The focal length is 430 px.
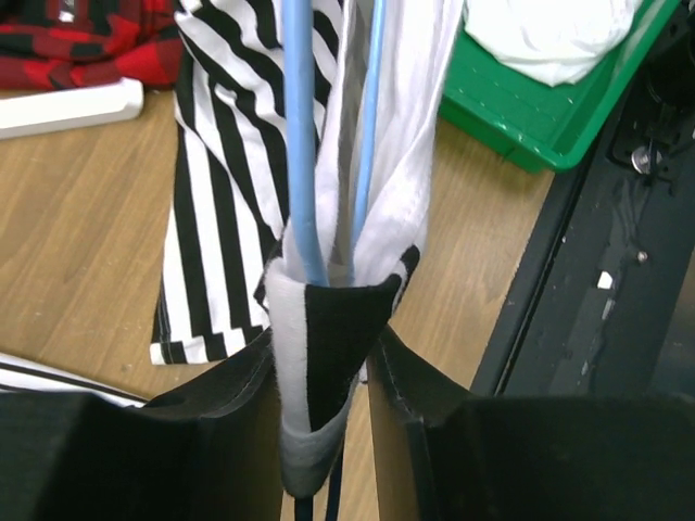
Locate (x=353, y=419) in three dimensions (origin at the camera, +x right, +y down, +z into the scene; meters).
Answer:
(0.003, 0.143, 0.394)

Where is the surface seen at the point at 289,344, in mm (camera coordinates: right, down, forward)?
(-12, 15, 81)

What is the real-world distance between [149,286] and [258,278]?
0.11 metres

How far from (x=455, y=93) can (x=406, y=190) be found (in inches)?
12.06

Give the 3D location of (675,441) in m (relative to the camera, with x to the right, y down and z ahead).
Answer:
(0.025, 0.013, 0.032)

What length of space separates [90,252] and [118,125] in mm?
132

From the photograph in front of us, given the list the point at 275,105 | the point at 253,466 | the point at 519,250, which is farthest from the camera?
the point at 519,250

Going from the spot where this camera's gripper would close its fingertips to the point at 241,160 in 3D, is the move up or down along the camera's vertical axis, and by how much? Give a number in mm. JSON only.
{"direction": "up", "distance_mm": 118}

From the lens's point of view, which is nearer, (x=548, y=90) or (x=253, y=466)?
(x=253, y=466)

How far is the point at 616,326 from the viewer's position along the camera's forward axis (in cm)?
40.6

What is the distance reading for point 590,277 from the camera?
1.360ft

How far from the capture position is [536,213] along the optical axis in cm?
42.2

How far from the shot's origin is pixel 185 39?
0.36 m

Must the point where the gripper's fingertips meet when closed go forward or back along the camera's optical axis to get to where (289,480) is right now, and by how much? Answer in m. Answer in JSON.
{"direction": "back", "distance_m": 0.036}

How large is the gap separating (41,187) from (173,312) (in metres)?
0.19

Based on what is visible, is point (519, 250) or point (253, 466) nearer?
point (253, 466)

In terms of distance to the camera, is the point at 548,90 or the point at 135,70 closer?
the point at 135,70

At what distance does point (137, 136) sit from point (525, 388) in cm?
45.5

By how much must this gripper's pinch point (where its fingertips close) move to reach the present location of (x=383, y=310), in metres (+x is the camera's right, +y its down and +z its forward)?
(0.013, -0.010, -0.064)

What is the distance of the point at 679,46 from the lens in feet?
1.29

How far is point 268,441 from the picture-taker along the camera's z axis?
0.288 ft

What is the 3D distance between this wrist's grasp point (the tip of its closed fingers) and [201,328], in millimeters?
284

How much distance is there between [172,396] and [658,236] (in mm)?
484

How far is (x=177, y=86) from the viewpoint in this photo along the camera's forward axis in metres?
0.39

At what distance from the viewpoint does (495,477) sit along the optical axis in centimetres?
3.0

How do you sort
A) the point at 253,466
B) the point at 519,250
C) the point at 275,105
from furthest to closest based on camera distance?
the point at 519,250 → the point at 275,105 → the point at 253,466

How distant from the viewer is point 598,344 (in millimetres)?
404
